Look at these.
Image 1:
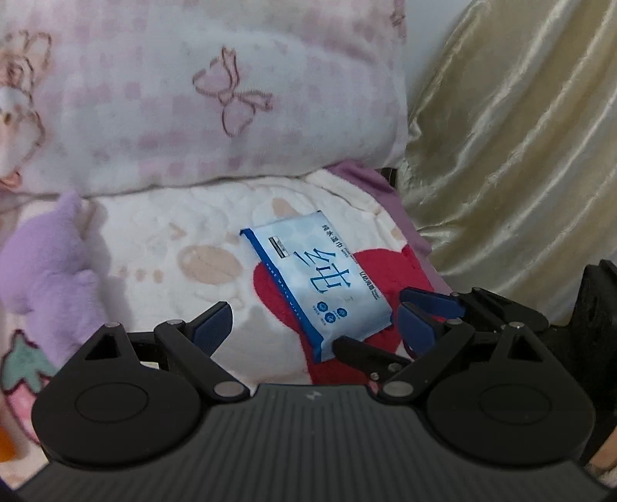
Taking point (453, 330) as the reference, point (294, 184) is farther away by 8.4 inches.
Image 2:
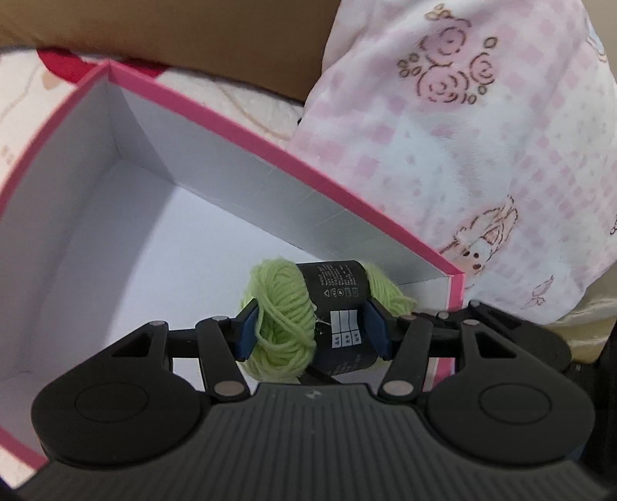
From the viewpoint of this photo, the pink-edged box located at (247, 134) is 5.5 inches away.
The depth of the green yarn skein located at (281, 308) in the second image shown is 5.3 inches.
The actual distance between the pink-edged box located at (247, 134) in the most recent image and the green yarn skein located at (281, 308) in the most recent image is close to 3.5 inches.
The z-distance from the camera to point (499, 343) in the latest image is 2.8 inches.
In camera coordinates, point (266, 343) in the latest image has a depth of 5.0 inches.
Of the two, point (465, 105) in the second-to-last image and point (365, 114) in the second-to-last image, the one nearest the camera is point (365, 114) in the second-to-last image.
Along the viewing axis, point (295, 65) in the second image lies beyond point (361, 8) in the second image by 2.4 inches.
